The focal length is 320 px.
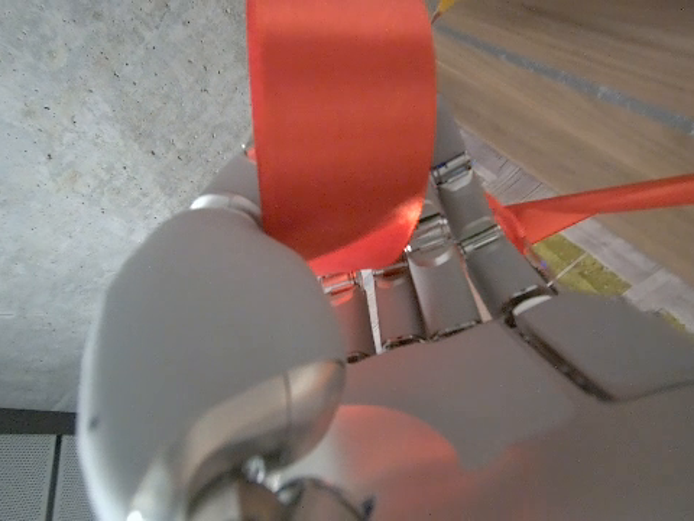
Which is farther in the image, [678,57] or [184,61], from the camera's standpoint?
[184,61]

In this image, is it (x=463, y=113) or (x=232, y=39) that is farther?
(x=463, y=113)

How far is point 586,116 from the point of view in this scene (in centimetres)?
44.3

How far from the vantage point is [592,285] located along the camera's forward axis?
0.55m

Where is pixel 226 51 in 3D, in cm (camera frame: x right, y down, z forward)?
(-25.4, -40.0, 67.0)

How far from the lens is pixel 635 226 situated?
50.4 centimetres

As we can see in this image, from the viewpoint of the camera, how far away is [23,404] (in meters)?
1.00

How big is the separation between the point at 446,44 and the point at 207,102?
505mm

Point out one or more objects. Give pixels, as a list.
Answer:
- ribbon (341, 122)

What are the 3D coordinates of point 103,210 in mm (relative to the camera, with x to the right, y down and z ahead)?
(-586, -109, 746)

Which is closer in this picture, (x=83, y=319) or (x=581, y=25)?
(x=581, y=25)

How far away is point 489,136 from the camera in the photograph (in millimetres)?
711

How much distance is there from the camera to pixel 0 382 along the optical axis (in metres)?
0.91

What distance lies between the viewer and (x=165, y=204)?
805 millimetres

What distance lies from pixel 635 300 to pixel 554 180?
0.22m

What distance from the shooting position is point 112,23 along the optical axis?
1.841ft

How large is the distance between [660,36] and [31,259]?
3.759ft

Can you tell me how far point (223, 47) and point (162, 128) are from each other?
0.679 feet
